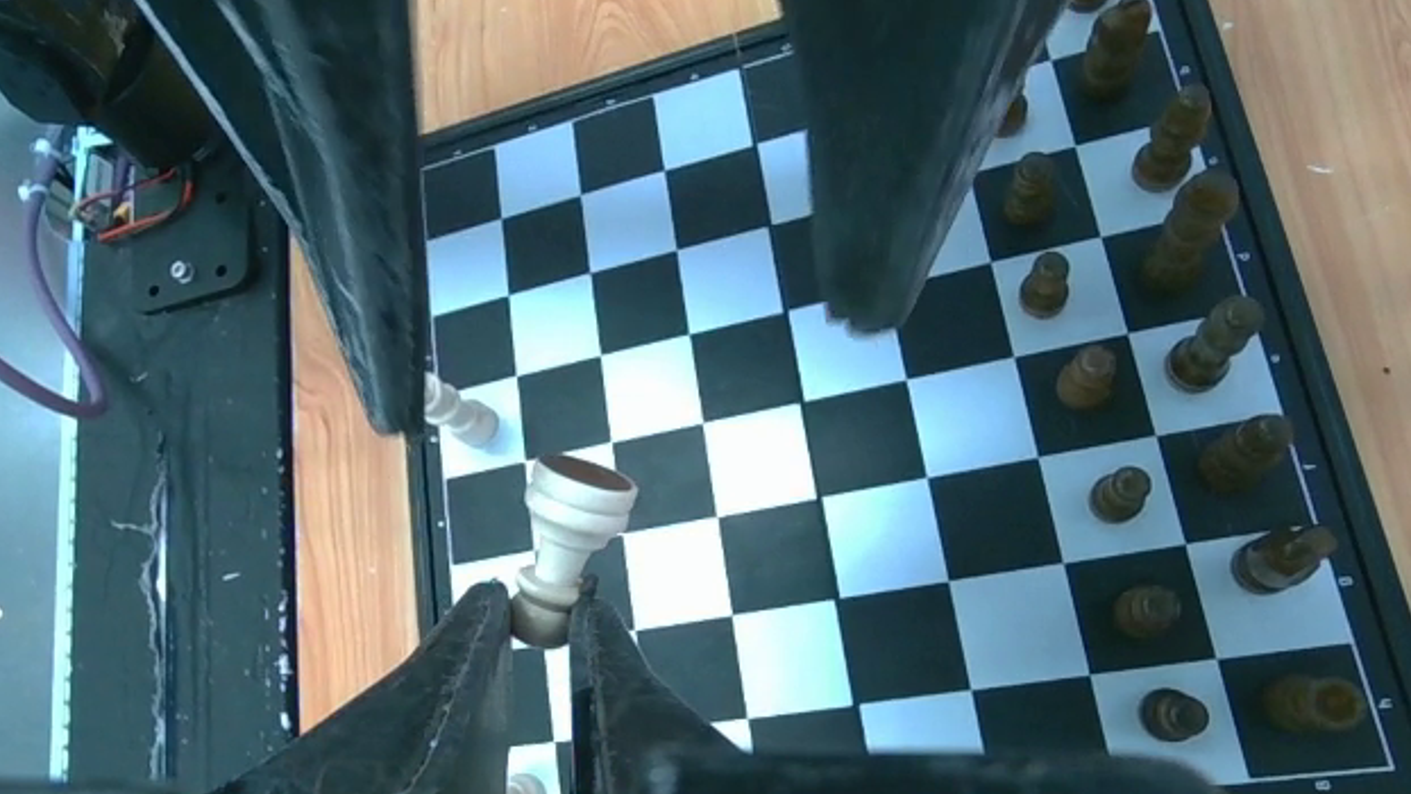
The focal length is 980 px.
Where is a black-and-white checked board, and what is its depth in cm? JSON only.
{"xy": [867, 570], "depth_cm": 32.9}
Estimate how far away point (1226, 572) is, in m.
0.29
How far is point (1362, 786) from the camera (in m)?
0.27
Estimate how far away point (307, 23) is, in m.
0.08
